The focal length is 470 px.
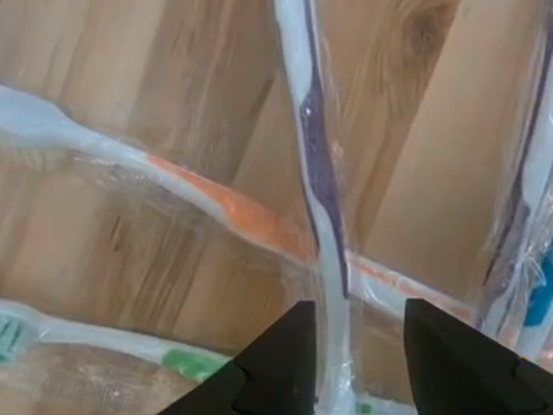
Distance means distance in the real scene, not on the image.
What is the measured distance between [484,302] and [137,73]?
0.407 feet

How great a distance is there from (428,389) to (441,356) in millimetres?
11

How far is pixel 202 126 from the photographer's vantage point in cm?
13.9

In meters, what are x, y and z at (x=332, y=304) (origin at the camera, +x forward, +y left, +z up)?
(0.135, -0.017, -0.028)

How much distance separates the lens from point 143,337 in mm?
137

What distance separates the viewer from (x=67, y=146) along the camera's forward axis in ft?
0.449

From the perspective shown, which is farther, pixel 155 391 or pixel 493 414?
pixel 155 391

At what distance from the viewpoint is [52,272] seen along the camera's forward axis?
13.8 centimetres

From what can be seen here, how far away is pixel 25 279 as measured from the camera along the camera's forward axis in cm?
13.8

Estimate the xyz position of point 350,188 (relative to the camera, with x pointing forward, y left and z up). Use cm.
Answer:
(14.0, -2.2, 0.6)

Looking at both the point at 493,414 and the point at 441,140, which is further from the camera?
the point at 441,140

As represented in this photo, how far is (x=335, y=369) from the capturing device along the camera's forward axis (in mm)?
135

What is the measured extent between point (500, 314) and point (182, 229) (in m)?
0.099

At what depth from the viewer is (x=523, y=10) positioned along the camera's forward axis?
140 mm

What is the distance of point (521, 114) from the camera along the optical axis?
14.0 cm

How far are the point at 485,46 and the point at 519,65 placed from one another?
0.040ft

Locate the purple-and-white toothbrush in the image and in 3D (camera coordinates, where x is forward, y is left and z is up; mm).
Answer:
[318,180], at (136, -12, 8)

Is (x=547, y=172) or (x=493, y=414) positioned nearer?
(x=493, y=414)
